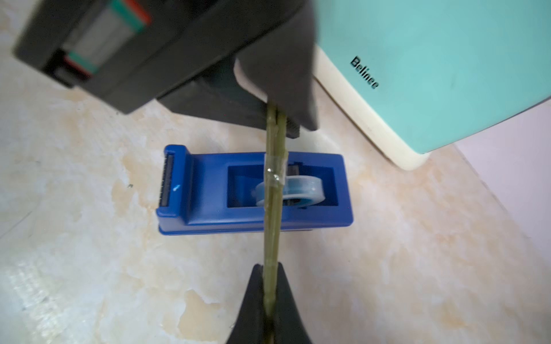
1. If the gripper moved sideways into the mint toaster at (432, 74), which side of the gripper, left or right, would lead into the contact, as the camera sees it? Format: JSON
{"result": "right"}
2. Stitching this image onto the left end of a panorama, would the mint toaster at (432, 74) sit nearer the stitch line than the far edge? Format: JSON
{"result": "yes"}
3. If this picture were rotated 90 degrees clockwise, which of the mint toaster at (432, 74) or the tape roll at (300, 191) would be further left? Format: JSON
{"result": "the tape roll"}
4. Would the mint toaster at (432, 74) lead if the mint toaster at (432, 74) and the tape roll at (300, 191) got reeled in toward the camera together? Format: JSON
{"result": "no"}
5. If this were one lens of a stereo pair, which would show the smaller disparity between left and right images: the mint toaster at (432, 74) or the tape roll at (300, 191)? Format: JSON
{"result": "the mint toaster"}
